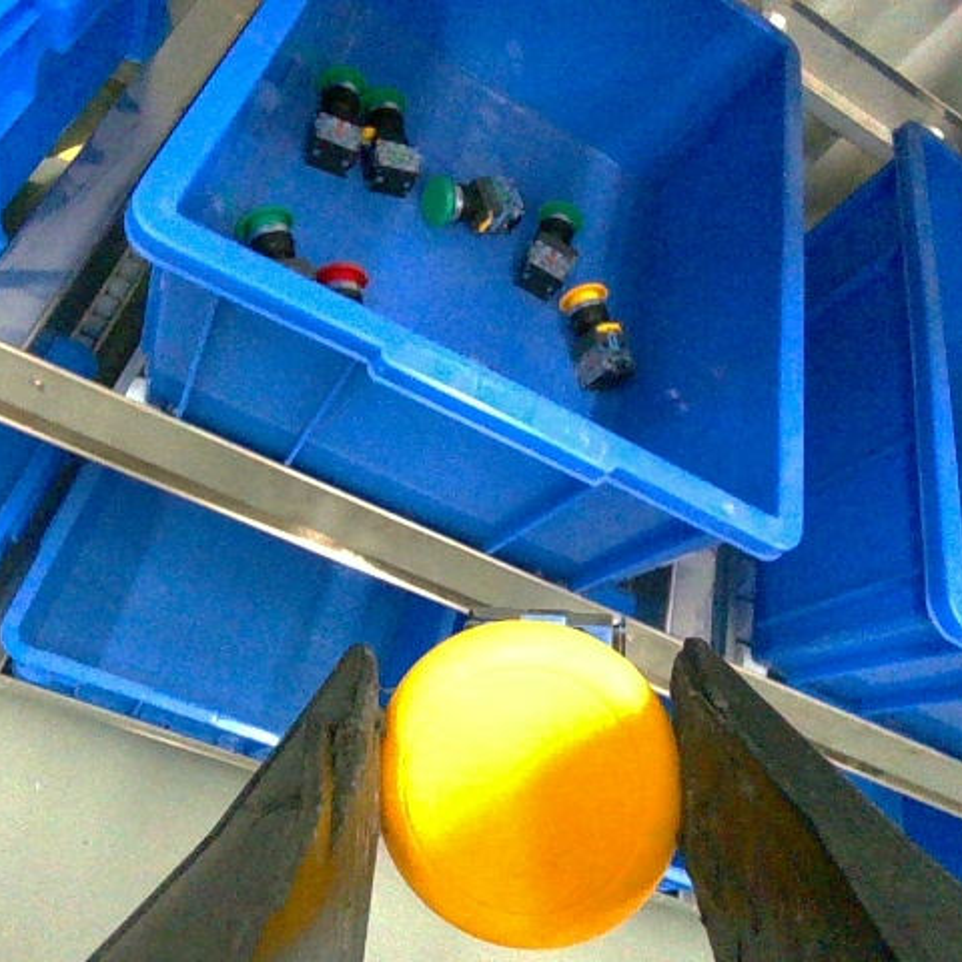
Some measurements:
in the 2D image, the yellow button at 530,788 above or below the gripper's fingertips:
Below.
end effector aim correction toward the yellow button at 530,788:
0.1 cm right, then 0.5 cm down.
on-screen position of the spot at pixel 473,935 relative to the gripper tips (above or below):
Below.
